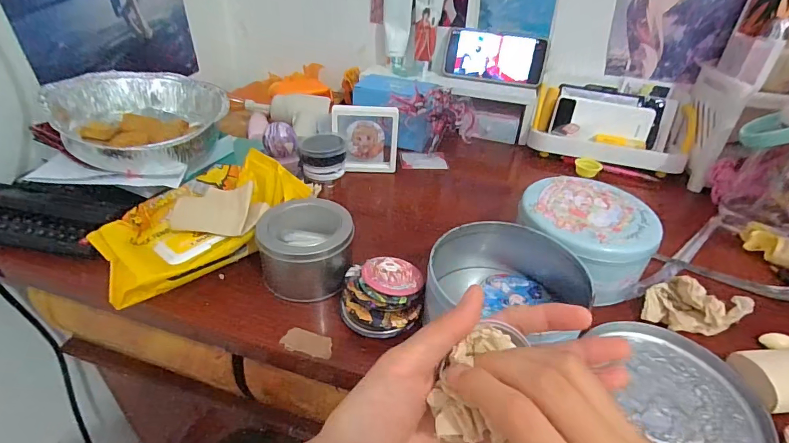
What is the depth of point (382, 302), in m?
0.342
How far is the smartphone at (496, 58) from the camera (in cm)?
69.2
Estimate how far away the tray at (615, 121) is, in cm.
65.7
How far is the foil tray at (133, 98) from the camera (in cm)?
49.8
